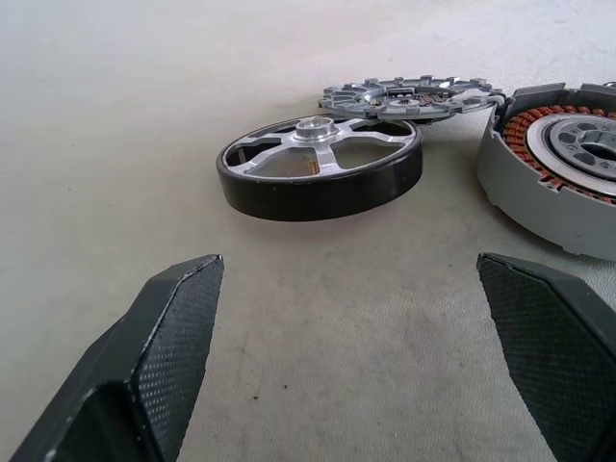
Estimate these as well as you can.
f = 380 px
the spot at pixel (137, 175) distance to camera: 7.3 inches.
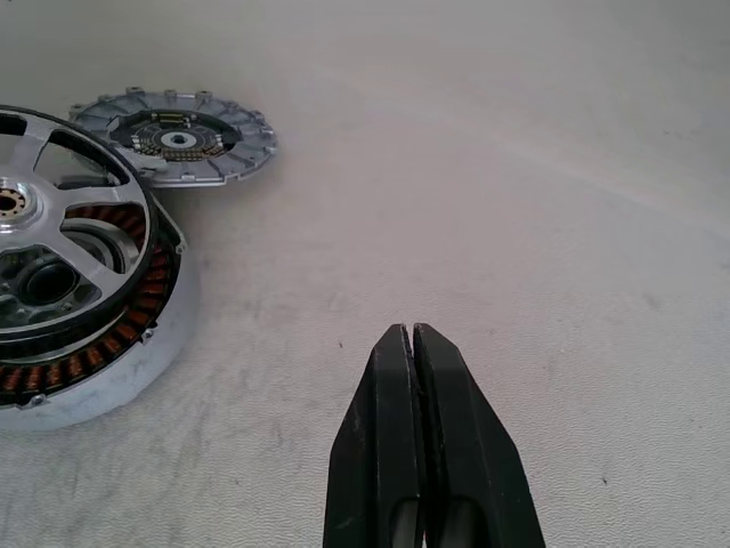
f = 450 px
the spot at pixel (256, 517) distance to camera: 5.2 inches.
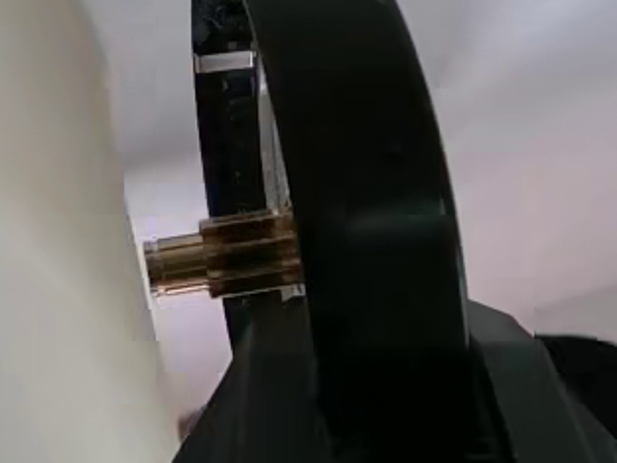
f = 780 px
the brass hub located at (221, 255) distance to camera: 4.2 inches.
